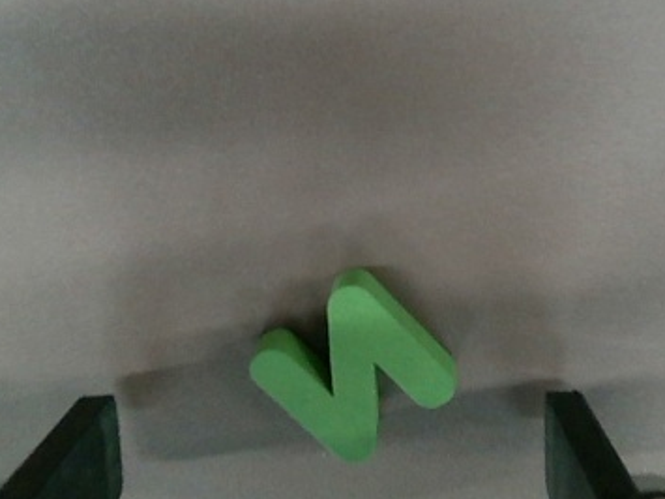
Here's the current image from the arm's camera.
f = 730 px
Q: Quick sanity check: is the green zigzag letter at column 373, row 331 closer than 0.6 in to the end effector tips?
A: no
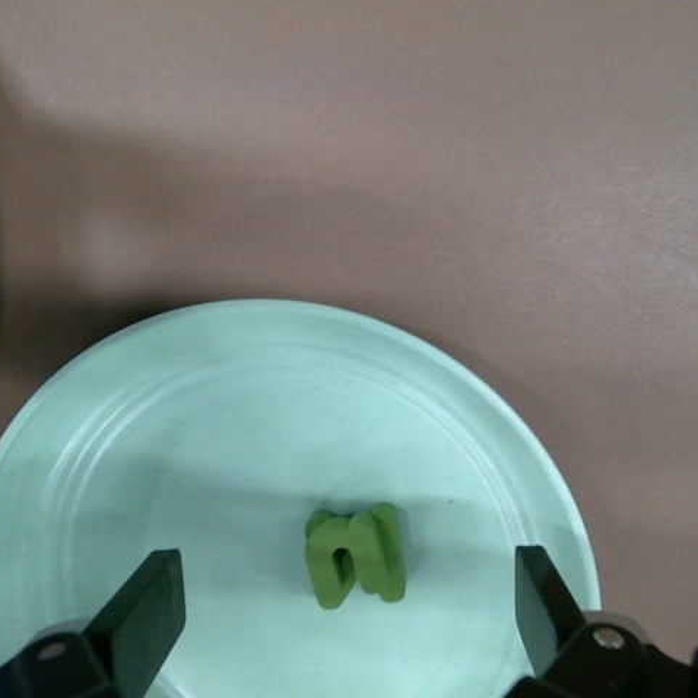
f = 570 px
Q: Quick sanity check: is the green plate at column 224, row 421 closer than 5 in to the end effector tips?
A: yes
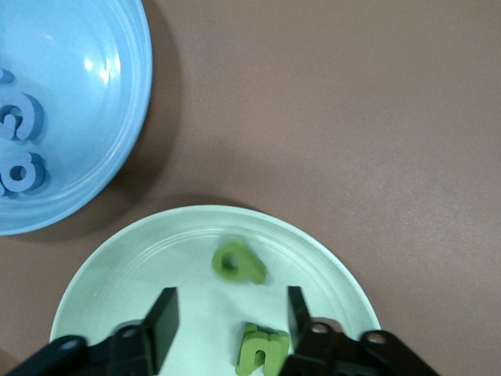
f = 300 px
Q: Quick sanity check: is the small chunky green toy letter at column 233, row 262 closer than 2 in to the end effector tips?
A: yes
